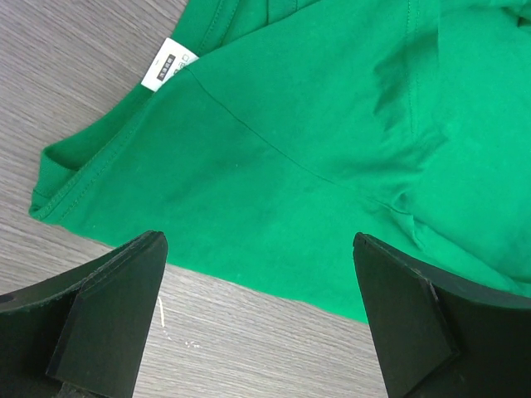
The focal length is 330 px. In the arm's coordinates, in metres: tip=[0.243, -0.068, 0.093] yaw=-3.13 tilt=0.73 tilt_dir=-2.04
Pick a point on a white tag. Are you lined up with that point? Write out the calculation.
White tag: pixel (174, 57)
Spot straight below the gripper: (215, 202)
Offset right in the picture ≈ -0.022 m
Offset up in the picture ≈ 0.089 m
Picture right, in the arm's axes = (cos(yaw), sin(yaw)) = (cos(-3.13), sin(-3.13)) = (-1.000, -0.012)
Picture up, in the arm's axes = (-sin(yaw), cos(yaw)) = (0.012, -1.000)
Move = offset right * picture right + offset up * picture up = -0.022 * (-1.000, -0.012) + 0.089 * (0.012, -1.000) = (0.023, -0.089) m
New position = tip + move = (0.243, -0.068) + (0.023, -0.089) = (0.266, -0.157) m
Length of the move = sqrt(0.023^2 + (-0.089)^2) = 0.092 m
Lined up (within 0.02 m)? 0.092 >= 0.02, so no
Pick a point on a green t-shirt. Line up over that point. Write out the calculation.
Green t-shirt: pixel (325, 120)
Spot straight below the gripper: (215, 202)
Offset right in the picture ≈ 0.080 m
Offset up in the picture ≈ 0.053 m
Picture right, in the arm's axes = (cos(yaw), sin(yaw)) = (cos(-3.13), sin(-3.13)) = (-1.000, -0.012)
Picture up, in the arm's axes = (-sin(yaw), cos(yaw)) = (0.012, -1.000)
Move = offset right * picture right + offset up * picture up = 0.080 * (-1.000, -0.012) + 0.053 * (0.012, -1.000) = (-0.079, -0.054) m
New position = tip + move = (0.243, -0.068) + (-0.079, -0.054) = (0.164, -0.122) m
Length of the move = sqrt((-0.079)^2 + (-0.054)^2) = 0.096 m
Lined up before the move (within 0.02 m)? 0.096 >= 0.02, so no
